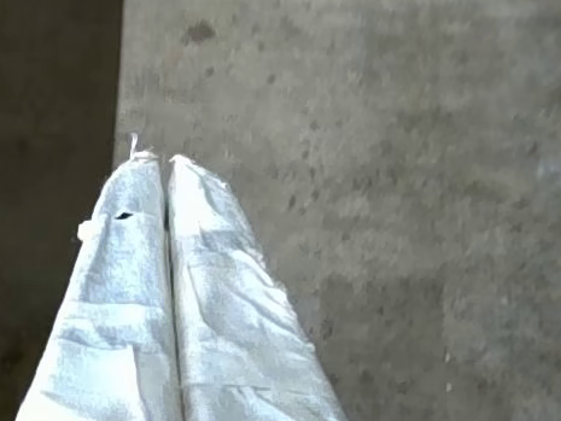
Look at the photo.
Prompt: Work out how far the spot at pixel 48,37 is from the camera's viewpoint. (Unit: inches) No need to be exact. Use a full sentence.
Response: From where the picture was taken, the spot at pixel 48,37 is about 27 inches away.

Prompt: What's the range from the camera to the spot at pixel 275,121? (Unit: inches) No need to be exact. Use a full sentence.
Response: The estimated depth of the spot at pixel 275,121 from the camera is 28 inches.

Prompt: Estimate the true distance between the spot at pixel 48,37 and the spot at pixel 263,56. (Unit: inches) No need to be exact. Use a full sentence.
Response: From the spot at pixel 48,37 to the spot at pixel 263,56 it is 8 inches.

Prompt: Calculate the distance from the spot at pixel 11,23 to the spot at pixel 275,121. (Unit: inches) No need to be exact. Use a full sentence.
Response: A string stretched from the spot at pixel 11,23 to the spot at pixel 275,121 would measure 10 inches.

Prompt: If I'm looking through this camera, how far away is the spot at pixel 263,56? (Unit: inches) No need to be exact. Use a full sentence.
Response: Along the camera's viewing axis, the spot at pixel 263,56 is 28 inches out.

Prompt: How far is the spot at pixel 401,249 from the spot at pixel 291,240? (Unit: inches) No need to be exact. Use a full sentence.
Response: The distance separating the spot at pixel 401,249 and the spot at pixel 291,240 is roughly 4 inches.

